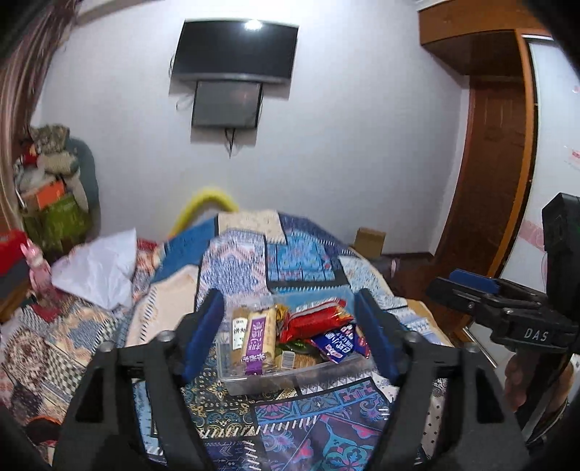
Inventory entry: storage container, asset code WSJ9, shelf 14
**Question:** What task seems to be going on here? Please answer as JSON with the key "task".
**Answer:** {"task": "picking up or placing packaged items in a clear container on a bed"}

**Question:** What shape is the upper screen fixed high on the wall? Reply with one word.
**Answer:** Rectangular

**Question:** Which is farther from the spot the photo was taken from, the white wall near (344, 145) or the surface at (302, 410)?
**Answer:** the white wall near (344, 145)

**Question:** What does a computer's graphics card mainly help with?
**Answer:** Rendering images and video

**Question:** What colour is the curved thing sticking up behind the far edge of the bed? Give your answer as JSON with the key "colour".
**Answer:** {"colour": "yellow"}

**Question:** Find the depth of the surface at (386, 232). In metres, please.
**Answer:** 1.8 meters

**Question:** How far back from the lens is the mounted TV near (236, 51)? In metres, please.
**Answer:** 0.9 meters

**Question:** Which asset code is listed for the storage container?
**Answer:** WSJ9

